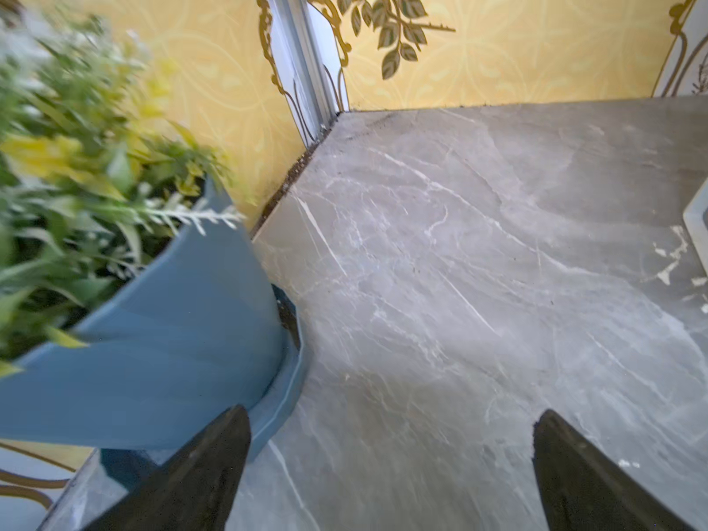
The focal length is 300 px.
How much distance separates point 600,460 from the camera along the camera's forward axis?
0.07 m

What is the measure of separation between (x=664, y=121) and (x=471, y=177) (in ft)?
0.73

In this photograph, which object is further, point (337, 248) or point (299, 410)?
point (337, 248)

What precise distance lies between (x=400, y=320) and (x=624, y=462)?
0.14 metres

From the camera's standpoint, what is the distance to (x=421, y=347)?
0.20m

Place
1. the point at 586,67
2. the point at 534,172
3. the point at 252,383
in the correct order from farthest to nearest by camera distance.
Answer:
the point at 586,67
the point at 534,172
the point at 252,383

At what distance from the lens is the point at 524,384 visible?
17.0cm

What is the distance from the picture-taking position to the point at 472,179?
298 millimetres

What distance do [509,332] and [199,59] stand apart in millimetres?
377

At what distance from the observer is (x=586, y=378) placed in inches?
6.43

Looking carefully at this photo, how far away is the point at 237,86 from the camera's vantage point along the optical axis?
0.36 meters

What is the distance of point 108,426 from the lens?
127mm

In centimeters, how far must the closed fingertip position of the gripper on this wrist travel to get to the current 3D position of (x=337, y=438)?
9.9

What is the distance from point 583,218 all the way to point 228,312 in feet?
0.90

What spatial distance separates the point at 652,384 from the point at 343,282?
0.684 ft

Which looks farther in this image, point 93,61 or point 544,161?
point 544,161

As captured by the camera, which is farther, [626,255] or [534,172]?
[534,172]

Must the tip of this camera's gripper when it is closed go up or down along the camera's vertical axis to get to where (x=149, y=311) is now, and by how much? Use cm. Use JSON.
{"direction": "up", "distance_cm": 3.3}

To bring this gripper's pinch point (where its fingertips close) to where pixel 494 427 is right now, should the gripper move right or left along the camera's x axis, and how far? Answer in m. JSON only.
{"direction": "right", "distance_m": 0.069}

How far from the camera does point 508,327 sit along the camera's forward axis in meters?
0.19

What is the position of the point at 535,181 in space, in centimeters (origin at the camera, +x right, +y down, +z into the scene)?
(18.0, -7.8, 27.4)

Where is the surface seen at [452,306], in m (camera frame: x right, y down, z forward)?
(0.074, 0.028, 0.214)

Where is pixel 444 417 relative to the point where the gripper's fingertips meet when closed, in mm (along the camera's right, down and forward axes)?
(44, 35, 76)

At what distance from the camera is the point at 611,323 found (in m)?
0.18

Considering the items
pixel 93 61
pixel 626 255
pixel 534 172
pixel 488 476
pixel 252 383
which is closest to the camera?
pixel 93 61

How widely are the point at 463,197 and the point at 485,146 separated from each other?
9.0cm

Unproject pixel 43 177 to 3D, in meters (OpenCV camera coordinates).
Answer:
(-0.088, -0.024, 0.094)
